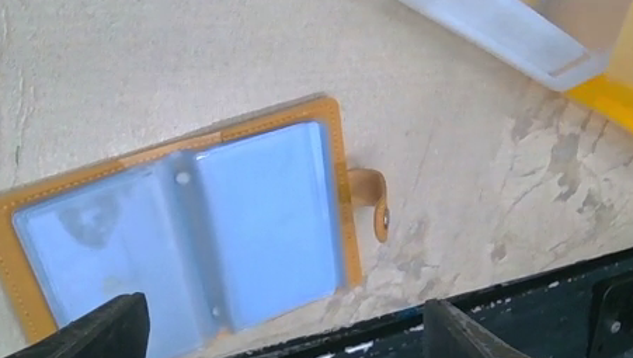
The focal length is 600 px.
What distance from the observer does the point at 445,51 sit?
31.1cm

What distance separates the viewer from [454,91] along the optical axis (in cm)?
32.2

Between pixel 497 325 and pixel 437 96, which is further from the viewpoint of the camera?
pixel 497 325

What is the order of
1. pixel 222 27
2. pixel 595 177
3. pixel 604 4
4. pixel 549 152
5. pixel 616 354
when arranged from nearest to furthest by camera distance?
pixel 222 27
pixel 604 4
pixel 549 152
pixel 595 177
pixel 616 354

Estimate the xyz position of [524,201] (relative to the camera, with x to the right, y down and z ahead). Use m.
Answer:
(0.130, 0.014, 0.377)

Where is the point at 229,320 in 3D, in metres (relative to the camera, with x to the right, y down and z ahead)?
(-0.042, 0.068, 0.287)

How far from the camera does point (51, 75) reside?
0.23m

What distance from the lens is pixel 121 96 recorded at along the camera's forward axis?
240mm

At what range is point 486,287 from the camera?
1.282ft

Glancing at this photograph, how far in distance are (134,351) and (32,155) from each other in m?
0.13

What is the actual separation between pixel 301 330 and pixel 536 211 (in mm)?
174

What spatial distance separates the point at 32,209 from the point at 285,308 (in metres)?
0.13

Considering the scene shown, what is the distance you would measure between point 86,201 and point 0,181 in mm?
32

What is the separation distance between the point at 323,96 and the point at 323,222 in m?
0.06

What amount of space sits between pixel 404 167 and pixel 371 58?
0.06 meters

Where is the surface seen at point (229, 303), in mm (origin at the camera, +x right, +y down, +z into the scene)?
(-41, 59, 283)

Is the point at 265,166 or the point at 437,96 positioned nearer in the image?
the point at 265,166

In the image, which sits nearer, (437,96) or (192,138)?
(192,138)

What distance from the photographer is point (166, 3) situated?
23.8cm

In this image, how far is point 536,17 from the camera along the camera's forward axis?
0.892 ft

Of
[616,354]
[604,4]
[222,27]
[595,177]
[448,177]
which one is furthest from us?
[616,354]

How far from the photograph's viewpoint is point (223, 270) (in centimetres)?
27.6

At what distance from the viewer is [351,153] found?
0.993ft
